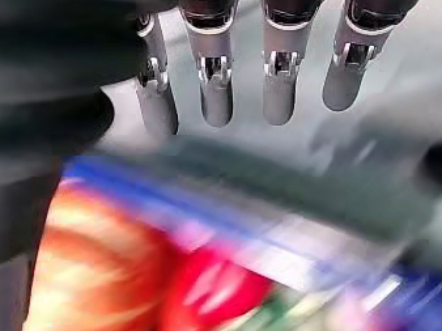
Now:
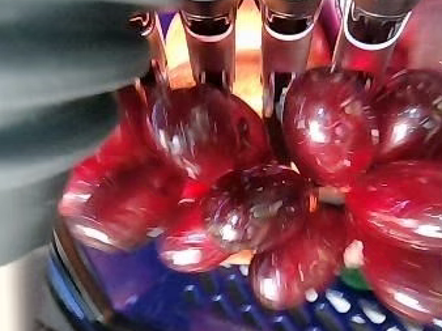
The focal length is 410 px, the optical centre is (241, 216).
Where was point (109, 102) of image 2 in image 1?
on the gripper
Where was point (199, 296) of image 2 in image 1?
out of view
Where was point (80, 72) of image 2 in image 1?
on the gripper
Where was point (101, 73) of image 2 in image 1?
on the gripper
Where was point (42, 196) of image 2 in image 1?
on the gripper
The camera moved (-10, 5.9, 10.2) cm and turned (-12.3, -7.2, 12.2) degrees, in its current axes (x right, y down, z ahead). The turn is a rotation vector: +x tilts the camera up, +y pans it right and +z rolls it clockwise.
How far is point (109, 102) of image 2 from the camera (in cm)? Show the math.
Match in image 1: it moves with the camera, so can't triangulate
Estimated depth ≈ 6.3 cm
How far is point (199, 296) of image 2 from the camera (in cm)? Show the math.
Match in image 1: out of view, so can't triangulate
Estimated depth ≈ 37.4 cm
